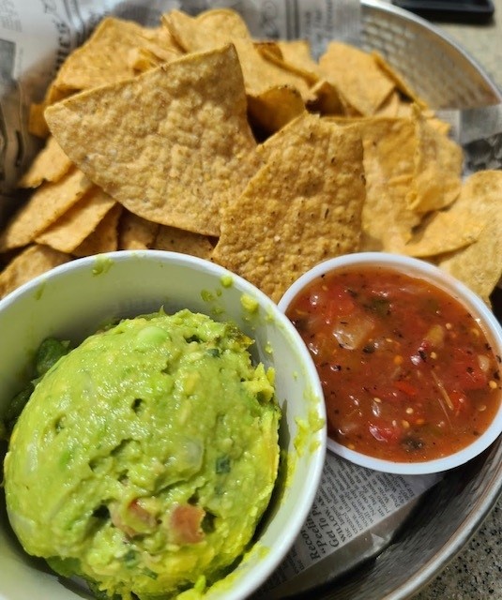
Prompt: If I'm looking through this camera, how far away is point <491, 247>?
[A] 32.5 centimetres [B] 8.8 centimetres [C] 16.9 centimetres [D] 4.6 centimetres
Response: [A] 32.5 centimetres

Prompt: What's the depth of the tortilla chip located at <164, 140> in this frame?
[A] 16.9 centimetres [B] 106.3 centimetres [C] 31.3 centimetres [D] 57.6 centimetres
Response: [C] 31.3 centimetres

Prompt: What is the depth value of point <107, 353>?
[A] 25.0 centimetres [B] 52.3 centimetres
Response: [A] 25.0 centimetres

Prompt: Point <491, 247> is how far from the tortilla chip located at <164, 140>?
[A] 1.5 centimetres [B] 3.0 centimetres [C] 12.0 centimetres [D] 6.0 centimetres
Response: [C] 12.0 centimetres

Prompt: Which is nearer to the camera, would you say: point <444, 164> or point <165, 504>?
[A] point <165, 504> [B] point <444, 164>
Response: [A] point <165, 504>

